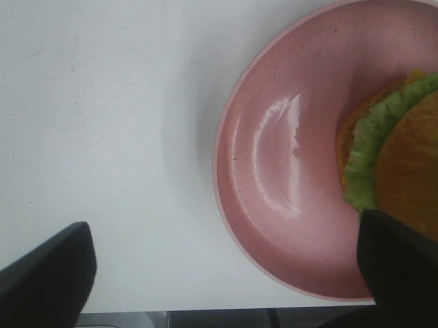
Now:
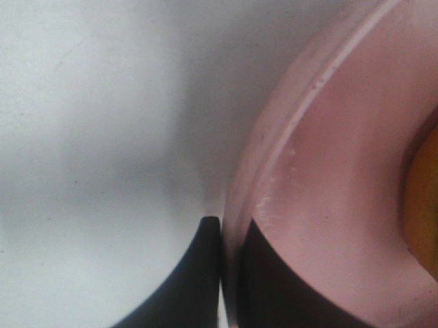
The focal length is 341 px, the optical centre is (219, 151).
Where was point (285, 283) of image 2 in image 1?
on the gripper
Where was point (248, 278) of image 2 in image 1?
on the gripper
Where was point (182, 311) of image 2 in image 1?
on the gripper
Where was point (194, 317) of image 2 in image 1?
on the gripper
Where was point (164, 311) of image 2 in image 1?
on the gripper
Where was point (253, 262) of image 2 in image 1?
on the gripper
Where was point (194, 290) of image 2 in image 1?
on the gripper
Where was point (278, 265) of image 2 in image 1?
on the gripper
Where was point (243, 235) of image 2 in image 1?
on the gripper
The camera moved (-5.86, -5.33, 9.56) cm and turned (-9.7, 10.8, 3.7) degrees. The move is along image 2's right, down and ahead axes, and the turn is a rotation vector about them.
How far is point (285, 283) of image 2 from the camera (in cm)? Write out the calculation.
Same point in image 1: it moves with the camera, so can't triangulate
Depth ≈ 7.8 cm
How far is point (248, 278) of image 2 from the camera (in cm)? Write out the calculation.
Same point in image 1: it moves with the camera, so can't triangulate
Depth ≈ 7.9 cm
